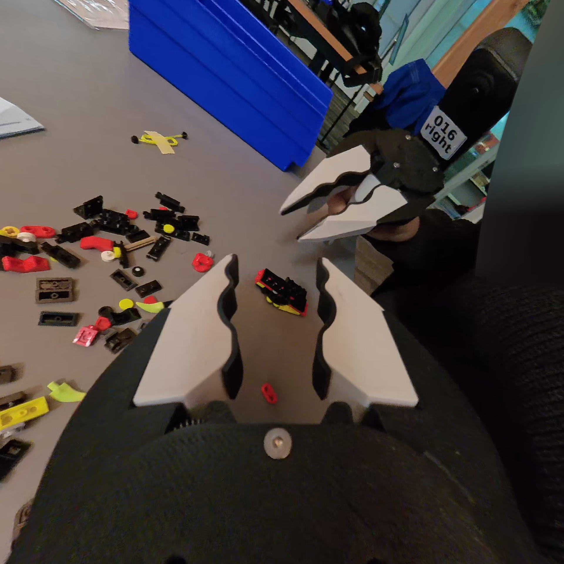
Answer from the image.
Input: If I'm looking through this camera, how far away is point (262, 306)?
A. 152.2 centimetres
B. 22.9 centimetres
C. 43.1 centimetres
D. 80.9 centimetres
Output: B. 22.9 centimetres
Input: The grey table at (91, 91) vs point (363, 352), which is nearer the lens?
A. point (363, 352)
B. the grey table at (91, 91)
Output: A. point (363, 352)
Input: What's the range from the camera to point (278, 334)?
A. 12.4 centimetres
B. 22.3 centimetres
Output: B. 22.3 centimetres
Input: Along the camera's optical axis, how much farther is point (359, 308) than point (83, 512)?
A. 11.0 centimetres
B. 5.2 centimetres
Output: B. 5.2 centimetres
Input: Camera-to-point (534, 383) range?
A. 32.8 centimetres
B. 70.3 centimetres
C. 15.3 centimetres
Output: C. 15.3 centimetres
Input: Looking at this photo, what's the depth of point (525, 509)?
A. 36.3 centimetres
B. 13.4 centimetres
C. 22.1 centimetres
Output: B. 13.4 centimetres
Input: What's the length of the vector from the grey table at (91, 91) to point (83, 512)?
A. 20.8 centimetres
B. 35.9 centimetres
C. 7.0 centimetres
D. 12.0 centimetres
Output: B. 35.9 centimetres
